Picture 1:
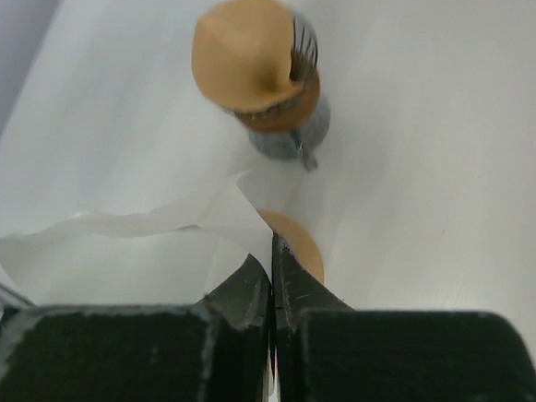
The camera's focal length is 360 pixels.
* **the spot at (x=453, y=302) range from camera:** 40.2 cm
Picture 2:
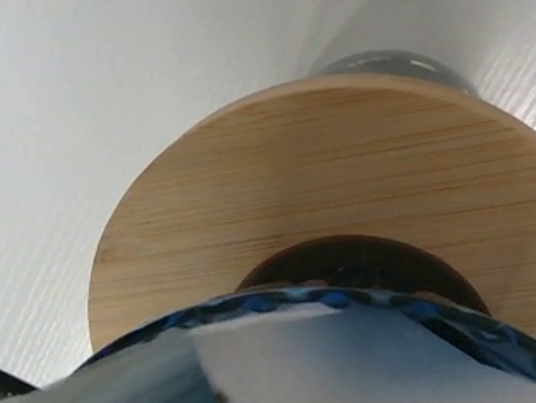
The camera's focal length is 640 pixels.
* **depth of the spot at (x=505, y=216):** 11.8 cm
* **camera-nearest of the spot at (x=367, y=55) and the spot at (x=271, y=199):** the spot at (x=271, y=199)
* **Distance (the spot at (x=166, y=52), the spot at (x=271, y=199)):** 15.6 cm
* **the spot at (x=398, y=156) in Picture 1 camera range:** 44.0 cm
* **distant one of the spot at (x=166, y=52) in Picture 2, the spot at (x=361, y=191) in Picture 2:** the spot at (x=166, y=52) in Picture 2
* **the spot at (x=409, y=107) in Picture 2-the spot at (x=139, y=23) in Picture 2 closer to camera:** the spot at (x=409, y=107) in Picture 2
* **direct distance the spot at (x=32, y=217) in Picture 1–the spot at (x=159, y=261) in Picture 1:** 23.9 cm
